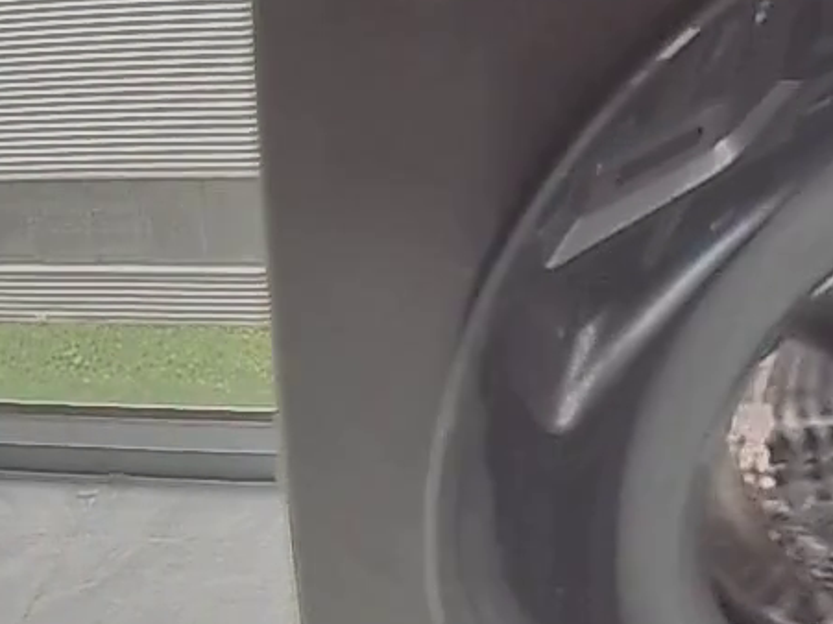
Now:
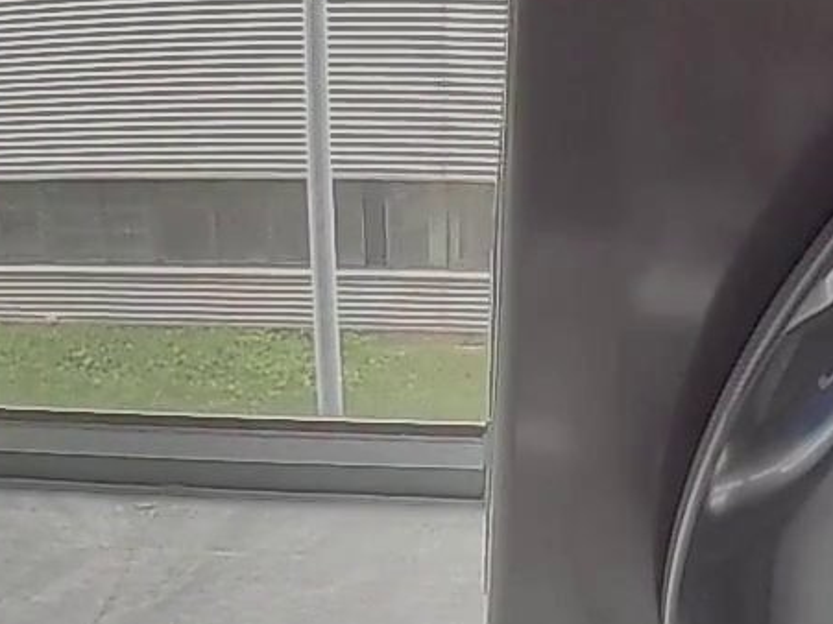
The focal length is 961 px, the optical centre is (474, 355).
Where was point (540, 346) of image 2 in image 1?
[315, 317]
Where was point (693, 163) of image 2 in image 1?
[442, 138]
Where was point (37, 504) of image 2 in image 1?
out of view
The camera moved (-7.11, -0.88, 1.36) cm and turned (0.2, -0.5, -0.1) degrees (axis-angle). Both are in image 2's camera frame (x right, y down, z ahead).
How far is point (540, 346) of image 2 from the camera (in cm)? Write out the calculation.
In image 1: (315, 317)
Lens distortion: small
With the camera's turn undone = (315, 317) rotated by (-0.2, 0.5, 0.1) degrees = (324, 320)
Disparity in x = 324 − 540 = -216 px
Pixels from centre = 324 − 474 = -150 px
Depth = (focal length × move right − pixels from centre × move ahead) ÷ disparity = (961 × (-7.11) − (-150) × 1.36) ÷ (-216) = (-6832.71 − (-204)) ÷ (-216) = -6628.71 ÷ (-216) = 30.7 cm
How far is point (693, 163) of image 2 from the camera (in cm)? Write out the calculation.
In image 1: (442, 138)
Lens distortion: small
With the camera's turn undone = (442, 138) rotated by (-0.2, 0.5, 0.1) degrees = (451, 142)
Disparity in x = 451 − 693 = -242 px
Pixels from centre = 451 − 474 = -23 px
Depth = (focal length × move right − pixels from centre × move ahead) ÷ disparity = (961 × (-7.11) − (-23) × 1.36) ÷ (-242) = (-6832.71 − (-31.28)) ÷ (-242) = -6801.43 ÷ (-242) = 28.1 cm
